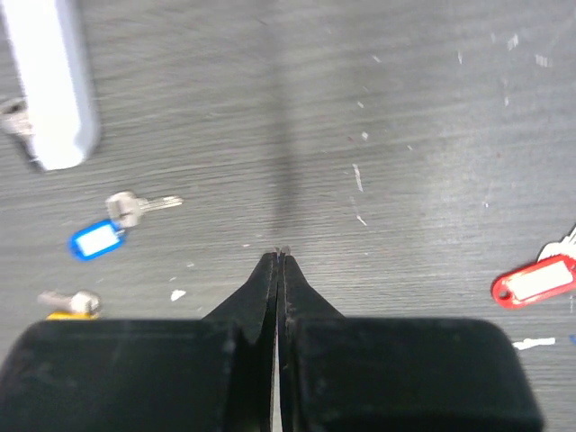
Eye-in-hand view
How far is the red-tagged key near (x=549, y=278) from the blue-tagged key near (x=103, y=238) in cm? 28.7 cm.
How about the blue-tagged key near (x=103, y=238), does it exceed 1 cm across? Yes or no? Yes.
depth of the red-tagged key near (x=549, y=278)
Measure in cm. 20.2 cm.
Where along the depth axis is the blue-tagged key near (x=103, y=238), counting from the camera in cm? 25.0 cm.
